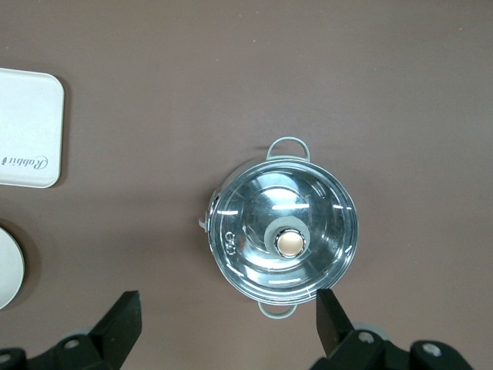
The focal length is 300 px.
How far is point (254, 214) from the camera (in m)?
0.579
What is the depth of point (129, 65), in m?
0.574
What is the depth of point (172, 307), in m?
0.618
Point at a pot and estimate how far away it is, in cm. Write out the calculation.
Position in the image: (280, 223)
Edges: (222, 274), (341, 185)
Size in the image = sqrt((341 - 222)^2 + (274 - 185)^2) = 149 px
True size: about 23.8 cm
Distance = focal length * true size / size in the image = 300 * 23.8 / 149 = 47.9 cm
